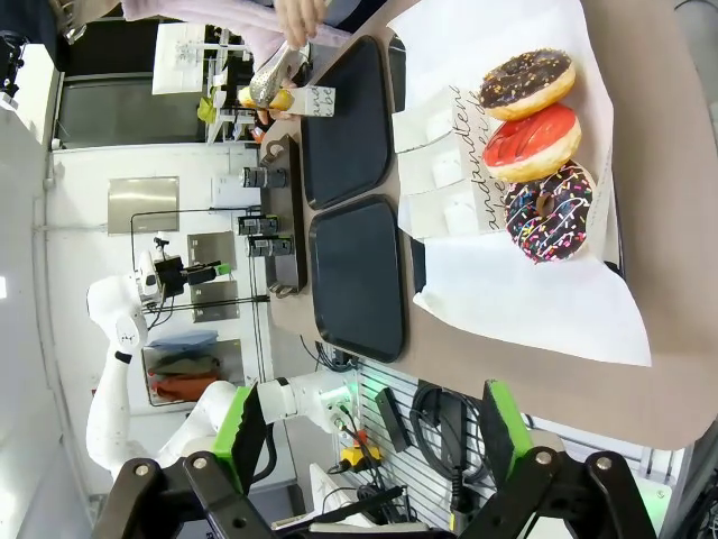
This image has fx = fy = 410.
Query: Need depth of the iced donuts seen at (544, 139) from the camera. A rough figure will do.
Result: 0.28 m
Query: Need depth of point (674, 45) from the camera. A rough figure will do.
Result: 0.21 m
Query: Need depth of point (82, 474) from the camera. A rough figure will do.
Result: 3.58 m
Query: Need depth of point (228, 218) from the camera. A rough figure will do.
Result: 4.31 m
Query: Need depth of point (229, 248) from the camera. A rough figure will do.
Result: 4.29 m
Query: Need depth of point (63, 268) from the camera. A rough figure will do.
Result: 3.55 m
